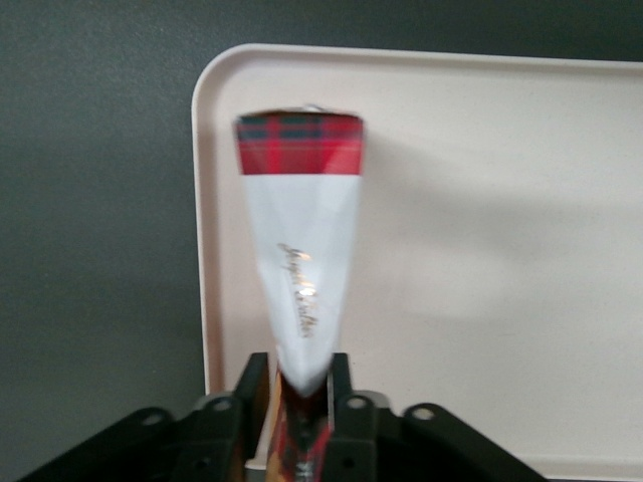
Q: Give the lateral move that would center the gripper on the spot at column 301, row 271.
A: Right: 4mm.
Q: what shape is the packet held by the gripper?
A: a long tapered wedge
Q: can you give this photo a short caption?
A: gripper holding a plaid-trimmed packet over a tray
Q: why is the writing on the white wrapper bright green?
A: it isn't, the writing is gold
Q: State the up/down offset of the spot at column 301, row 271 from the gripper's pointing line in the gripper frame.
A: Up: 49mm.
